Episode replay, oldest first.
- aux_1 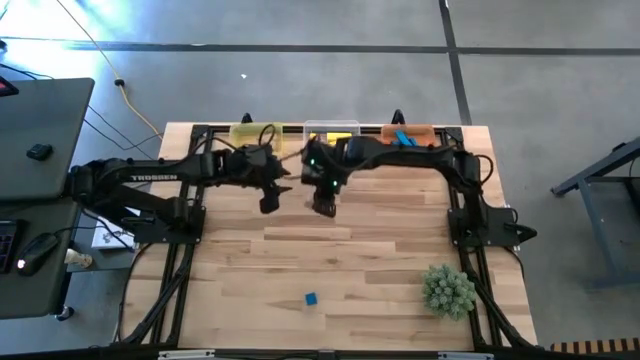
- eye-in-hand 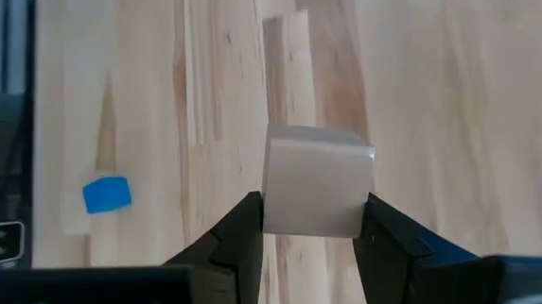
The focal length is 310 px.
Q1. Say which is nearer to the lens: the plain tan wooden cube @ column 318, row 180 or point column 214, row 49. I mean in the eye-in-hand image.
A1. the plain tan wooden cube @ column 318, row 180

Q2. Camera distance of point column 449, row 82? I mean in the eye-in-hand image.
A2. around 23.6 centimetres

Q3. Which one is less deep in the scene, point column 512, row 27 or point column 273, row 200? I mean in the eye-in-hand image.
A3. point column 273, row 200

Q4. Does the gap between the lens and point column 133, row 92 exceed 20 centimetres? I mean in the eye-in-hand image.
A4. yes

